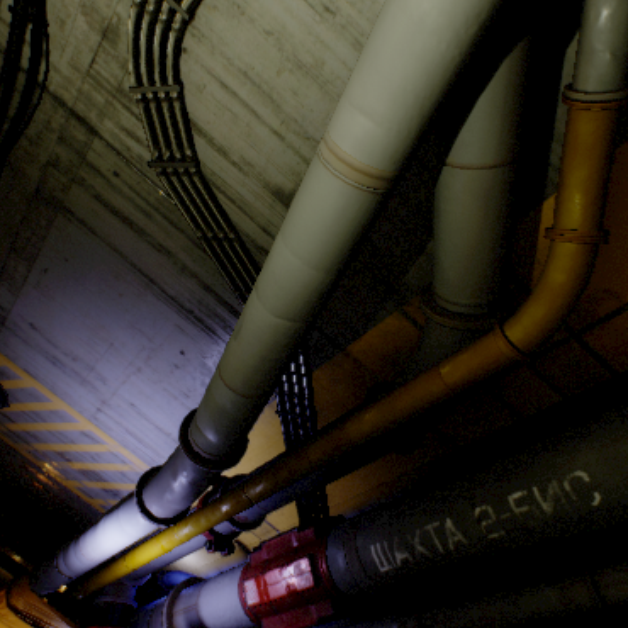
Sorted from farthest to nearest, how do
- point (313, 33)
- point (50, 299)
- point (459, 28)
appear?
point (50, 299), point (313, 33), point (459, 28)

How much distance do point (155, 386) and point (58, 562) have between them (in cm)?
327

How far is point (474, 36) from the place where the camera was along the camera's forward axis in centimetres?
239

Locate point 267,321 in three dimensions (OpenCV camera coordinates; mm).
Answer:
(-322, 48, 3618)

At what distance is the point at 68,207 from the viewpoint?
5.20 m

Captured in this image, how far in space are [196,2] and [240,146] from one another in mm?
1040

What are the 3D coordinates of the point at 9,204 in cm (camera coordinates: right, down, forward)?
(-314, -113, 542)

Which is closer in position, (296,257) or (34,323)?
(296,257)

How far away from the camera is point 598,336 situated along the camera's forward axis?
433 cm

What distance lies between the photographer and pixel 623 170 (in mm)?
3589

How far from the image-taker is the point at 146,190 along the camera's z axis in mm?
4808

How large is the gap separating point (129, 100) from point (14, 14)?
1032mm

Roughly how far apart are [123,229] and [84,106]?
3.82ft

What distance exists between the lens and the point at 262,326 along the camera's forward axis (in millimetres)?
3661

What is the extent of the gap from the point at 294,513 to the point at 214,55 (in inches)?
216

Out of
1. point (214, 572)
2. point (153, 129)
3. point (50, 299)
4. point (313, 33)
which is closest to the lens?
point (313, 33)

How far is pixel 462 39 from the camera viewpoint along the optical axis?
7.82ft

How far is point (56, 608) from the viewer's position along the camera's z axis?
8879 mm

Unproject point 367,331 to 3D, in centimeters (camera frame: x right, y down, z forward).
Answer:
(47, 16, 498)

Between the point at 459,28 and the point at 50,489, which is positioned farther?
the point at 50,489

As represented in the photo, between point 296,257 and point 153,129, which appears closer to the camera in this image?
point 296,257

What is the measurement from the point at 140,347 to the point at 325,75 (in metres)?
3.71

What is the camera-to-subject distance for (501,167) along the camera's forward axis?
312 centimetres
